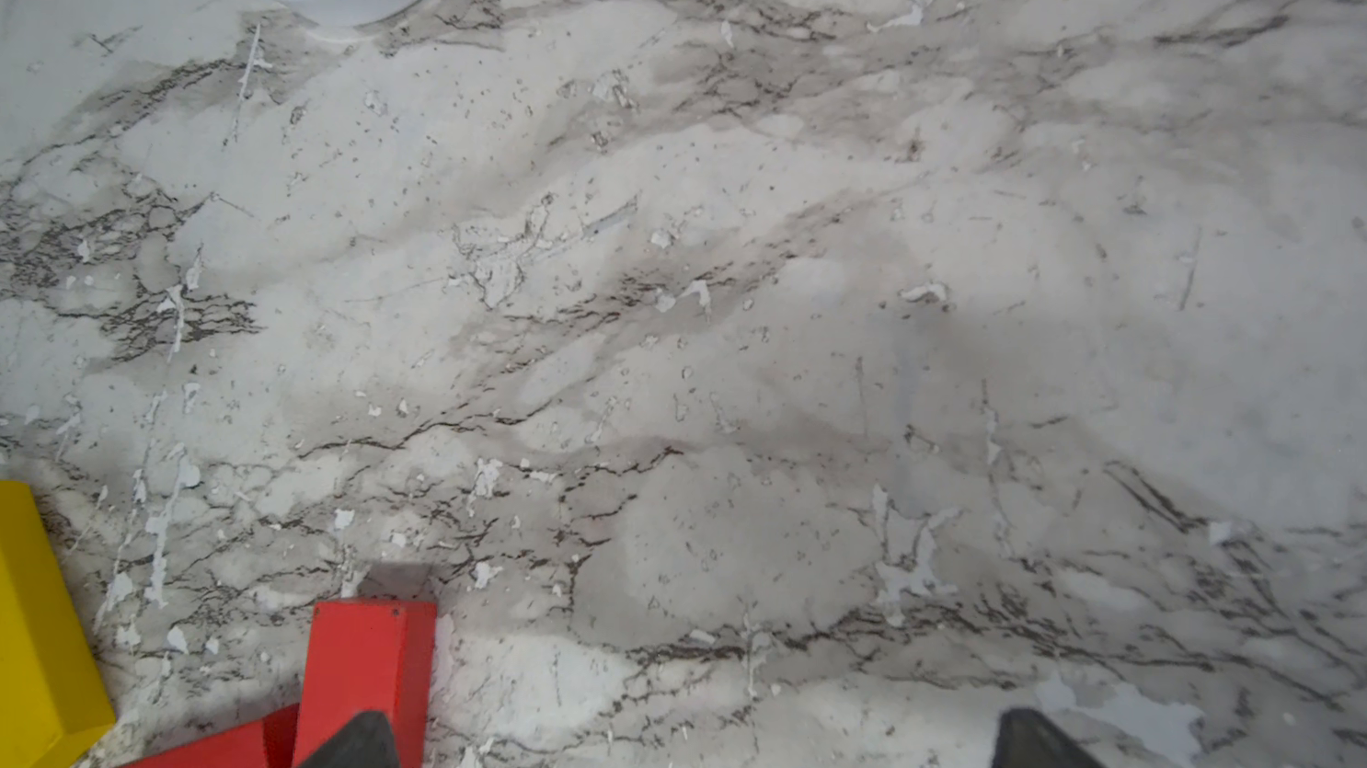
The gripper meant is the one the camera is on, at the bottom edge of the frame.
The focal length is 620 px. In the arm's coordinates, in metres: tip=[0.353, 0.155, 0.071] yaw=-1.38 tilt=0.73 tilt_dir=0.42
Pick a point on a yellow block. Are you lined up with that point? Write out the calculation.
Yellow block: pixel (20, 654)
Spot straight below the gripper: (730, 679)
Error right in the picture ≈ -0.213 m
Error up in the picture ≈ -0.002 m
Picture right, in the arm's axes = (cos(yaw), sin(yaw)) = (cos(-1.38), sin(-1.38)) = (0.190, -0.982)
Picture up, in the arm's axes = (-sin(yaw), cos(yaw)) = (0.982, 0.190)
Move = error right × picture right + error up × picture up = -0.213 × (0.190, -0.982) + (-0.002) × (0.982, 0.190) = (-0.042, 0.209) m
Goal = tip + move = (0.353, 0.155) + (-0.042, 0.209) = (0.311, 0.364) m
Length of the move = √((-0.042)² + 0.209²) = 0.213 m
Lined up (within 0.02 m)? 0.213 ≥ 0.02, so no
